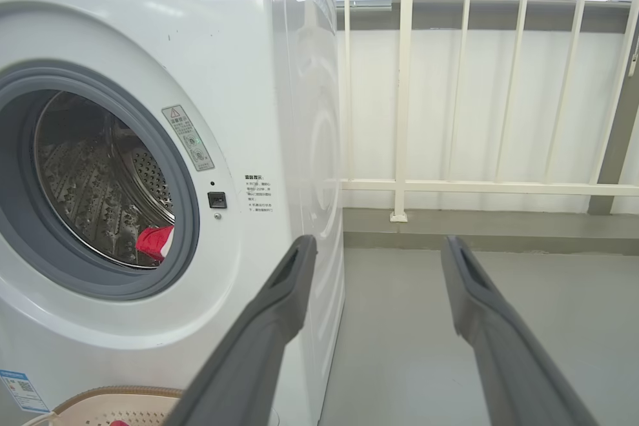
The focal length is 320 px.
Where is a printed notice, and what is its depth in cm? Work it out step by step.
Location: (257, 186)
Opposite edges: (257, 175), (260, 212)
Size in the image = sqrt((260 - 257)^2 + (212 - 175)^2) = 37 px
Actual size: about 4.6 cm
Depth = focal length * actual size / size in the image = 320 * 4.6 / 37 = 39.8 cm
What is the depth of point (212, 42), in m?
0.33
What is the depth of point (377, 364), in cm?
75.7
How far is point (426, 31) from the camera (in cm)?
121.8
